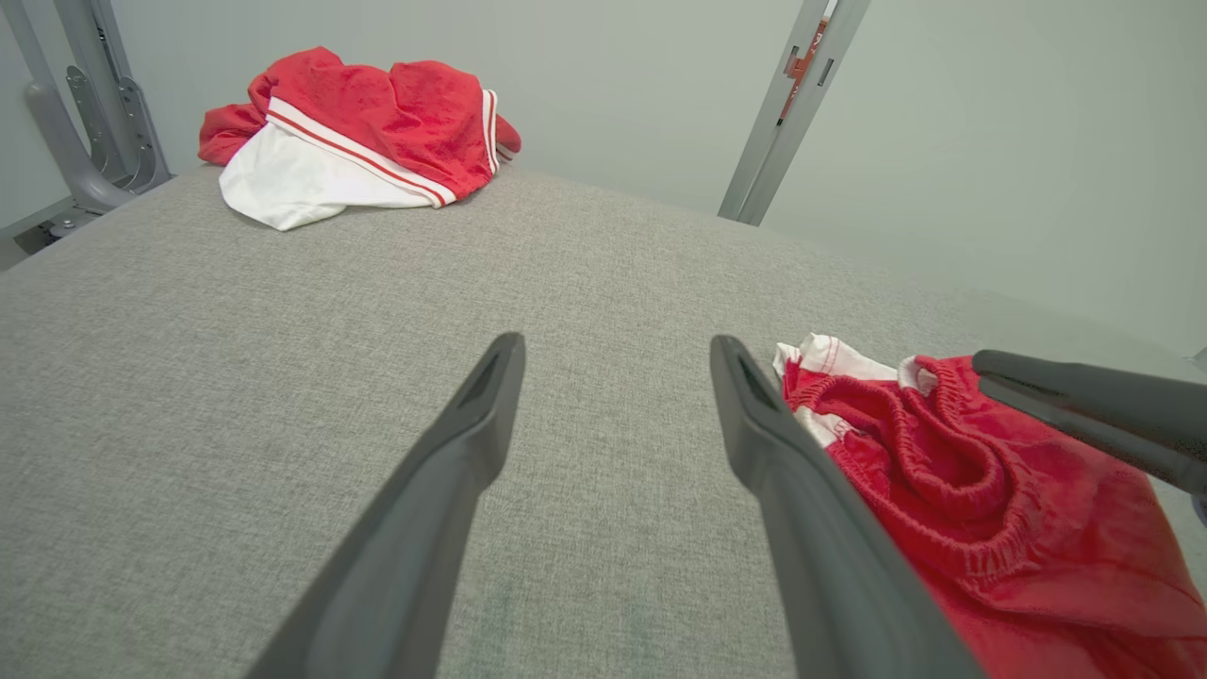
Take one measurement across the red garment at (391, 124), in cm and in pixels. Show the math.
Real span ~ 22.6 cm
Edge pixels: (251, 98), (518, 149)
Apparent span = sqrt((518 - 251)**2 + (149 - 98)**2) = 272 px
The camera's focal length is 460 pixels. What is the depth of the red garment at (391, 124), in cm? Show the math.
Depth = focal length * real span / apparent span = 460 * 22.6 / 272 = 38.2 cm
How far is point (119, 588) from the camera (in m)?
0.138
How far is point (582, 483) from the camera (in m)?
0.195
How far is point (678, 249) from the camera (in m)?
0.358
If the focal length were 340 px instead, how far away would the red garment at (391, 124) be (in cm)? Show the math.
Depth = focal length * real span / apparent span = 340 * 22.6 / 272 = 28.3 cm
